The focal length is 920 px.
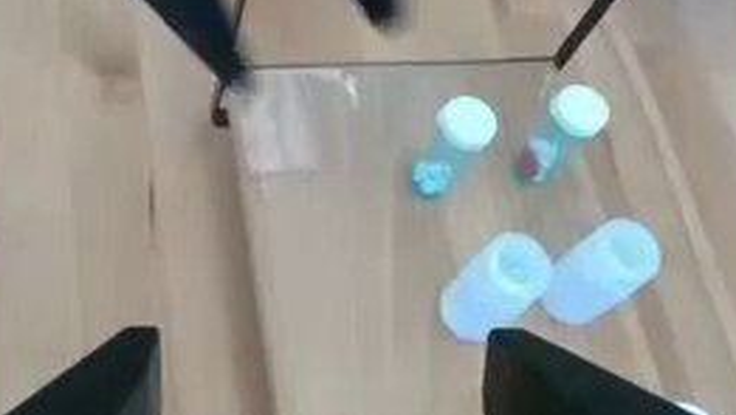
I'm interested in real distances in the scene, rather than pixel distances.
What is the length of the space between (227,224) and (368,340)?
11.1 centimetres

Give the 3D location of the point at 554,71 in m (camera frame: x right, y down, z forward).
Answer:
(0.106, -0.079, 0.560)

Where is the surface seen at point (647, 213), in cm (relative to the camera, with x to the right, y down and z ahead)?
(16.6, 0.4, 58.7)

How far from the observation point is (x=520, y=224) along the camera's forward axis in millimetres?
505

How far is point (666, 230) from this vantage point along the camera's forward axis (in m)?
0.59

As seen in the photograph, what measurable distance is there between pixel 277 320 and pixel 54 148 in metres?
0.17

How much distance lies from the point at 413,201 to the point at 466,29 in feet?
0.57

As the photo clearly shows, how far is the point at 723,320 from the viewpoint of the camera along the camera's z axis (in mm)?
566

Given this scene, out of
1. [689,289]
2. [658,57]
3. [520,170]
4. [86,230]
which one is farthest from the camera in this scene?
[658,57]

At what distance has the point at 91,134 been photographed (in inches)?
20.02

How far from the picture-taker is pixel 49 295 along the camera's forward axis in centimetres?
46.0

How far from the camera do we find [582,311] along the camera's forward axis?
47.5cm

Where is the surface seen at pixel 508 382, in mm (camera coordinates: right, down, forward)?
(15, 19, 102)

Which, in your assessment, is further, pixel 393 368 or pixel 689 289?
pixel 689 289

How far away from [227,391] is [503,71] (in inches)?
9.60

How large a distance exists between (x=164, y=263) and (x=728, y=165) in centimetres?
36.8

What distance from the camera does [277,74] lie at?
50.8 centimetres

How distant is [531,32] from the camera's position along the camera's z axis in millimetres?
632

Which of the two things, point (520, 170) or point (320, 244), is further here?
point (520, 170)

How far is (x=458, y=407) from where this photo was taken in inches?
17.62

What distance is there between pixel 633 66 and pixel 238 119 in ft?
0.95

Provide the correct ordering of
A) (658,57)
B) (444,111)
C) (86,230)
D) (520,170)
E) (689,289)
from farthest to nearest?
(658,57) > (689,289) > (520,170) > (86,230) > (444,111)
